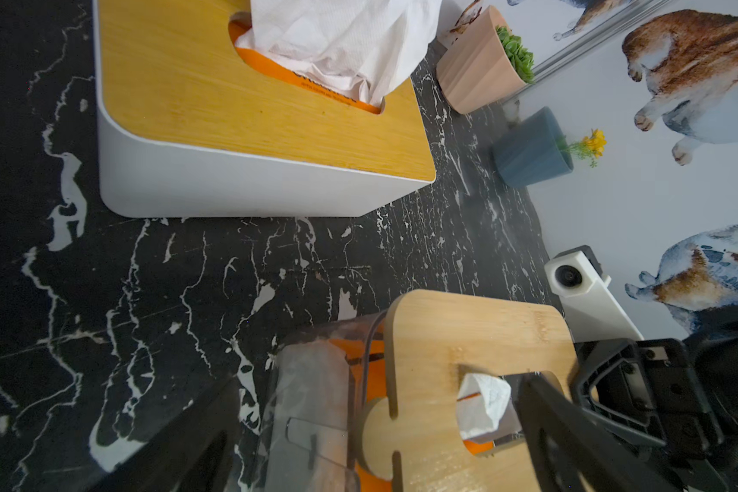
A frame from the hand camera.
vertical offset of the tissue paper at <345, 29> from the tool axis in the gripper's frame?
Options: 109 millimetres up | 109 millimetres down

109 millimetres up

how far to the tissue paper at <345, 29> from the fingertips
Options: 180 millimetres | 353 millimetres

180 millimetres

